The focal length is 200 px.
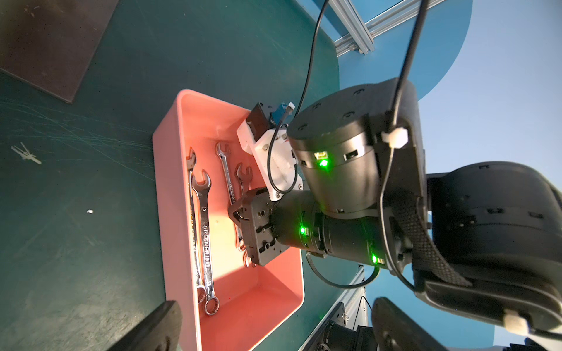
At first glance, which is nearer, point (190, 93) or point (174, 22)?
point (190, 93)

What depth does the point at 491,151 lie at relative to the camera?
0.479m

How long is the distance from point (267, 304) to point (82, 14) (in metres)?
0.345

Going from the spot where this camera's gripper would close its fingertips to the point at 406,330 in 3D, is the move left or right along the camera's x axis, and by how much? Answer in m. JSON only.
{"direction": "right", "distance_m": 0.045}

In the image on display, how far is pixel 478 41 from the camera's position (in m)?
0.470

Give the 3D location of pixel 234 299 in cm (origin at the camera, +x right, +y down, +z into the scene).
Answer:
(-6.3, 15.6, 27.9)

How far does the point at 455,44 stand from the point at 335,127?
0.639 metres

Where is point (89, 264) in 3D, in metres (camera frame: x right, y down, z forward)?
(-0.164, 0.067, 0.170)

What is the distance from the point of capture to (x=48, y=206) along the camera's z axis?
15.4 cm

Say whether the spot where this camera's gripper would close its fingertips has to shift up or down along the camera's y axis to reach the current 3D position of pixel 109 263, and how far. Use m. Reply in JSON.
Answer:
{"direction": "down", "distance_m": 0.019}

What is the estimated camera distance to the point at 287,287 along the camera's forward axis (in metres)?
0.289

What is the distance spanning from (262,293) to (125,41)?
1.081ft

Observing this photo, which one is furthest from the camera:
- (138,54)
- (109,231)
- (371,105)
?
(138,54)

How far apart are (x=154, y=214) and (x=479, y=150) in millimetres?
701

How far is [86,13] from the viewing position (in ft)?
0.568

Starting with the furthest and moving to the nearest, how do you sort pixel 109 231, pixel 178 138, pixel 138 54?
1. pixel 138 54
2. pixel 109 231
3. pixel 178 138

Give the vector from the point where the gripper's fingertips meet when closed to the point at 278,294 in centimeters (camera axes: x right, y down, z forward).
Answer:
(0.0, 10.3, 19.0)

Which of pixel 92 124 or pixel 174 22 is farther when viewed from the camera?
pixel 174 22

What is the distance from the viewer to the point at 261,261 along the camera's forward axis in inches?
7.76

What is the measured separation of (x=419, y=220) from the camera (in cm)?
10.5

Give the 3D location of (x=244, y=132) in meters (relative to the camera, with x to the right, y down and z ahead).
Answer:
(-0.036, -0.049, 0.209)

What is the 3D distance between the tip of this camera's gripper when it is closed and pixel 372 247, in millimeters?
81

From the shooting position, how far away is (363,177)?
0.361 feet

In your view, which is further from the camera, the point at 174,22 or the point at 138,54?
the point at 174,22

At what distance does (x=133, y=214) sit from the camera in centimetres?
19.6

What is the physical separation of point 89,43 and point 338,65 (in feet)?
2.024

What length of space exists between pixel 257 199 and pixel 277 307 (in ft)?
0.499
